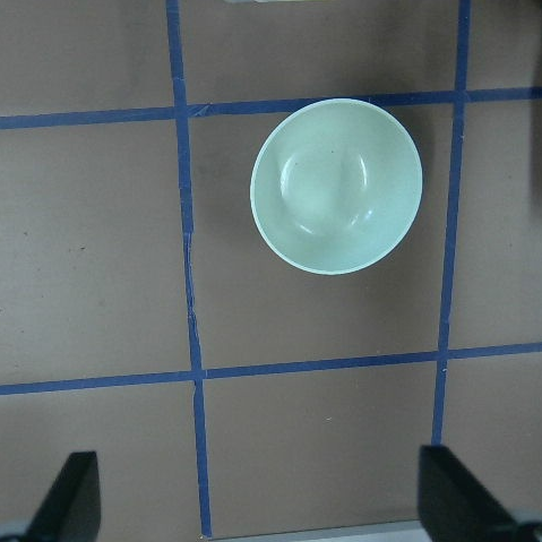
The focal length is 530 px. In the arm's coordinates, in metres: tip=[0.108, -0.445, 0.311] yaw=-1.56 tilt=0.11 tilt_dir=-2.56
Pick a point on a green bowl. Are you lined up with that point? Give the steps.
Green bowl: at (337, 186)
Where the gripper would land: (208, 262)
Error right in the picture ≈ 0.114 m
Error up in the picture ≈ 0.066 m
Picture right, in the arm's axes = (cos(yaw), sin(yaw)) = (cos(-1.56), sin(-1.56)) = (0.011, -1.000)
Picture up, in the arm's axes = (-sin(yaw), cos(yaw)) = (1.000, 0.011)
Move = error right × picture right + error up × picture up = 0.114 × (0.011, -1.000) + 0.066 × (1.000, 0.011) = (0.067, -0.113) m
New position = tip + move = (0.108, -0.445) + (0.067, -0.113) = (0.175, -0.558) m
Distance to move = √(0.067² + (-0.113)²) = 0.131 m
Lined up (within 0.02 m)? 0.131 ≥ 0.02, so no
